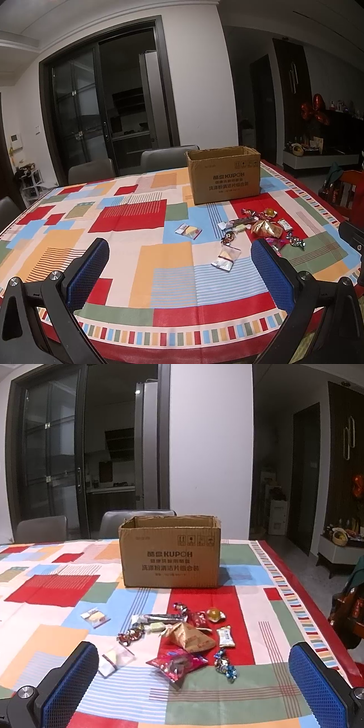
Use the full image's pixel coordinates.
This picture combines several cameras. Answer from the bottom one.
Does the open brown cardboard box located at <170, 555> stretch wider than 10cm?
yes
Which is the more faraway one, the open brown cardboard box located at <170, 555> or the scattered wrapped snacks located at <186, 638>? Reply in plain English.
The open brown cardboard box, I'd say.
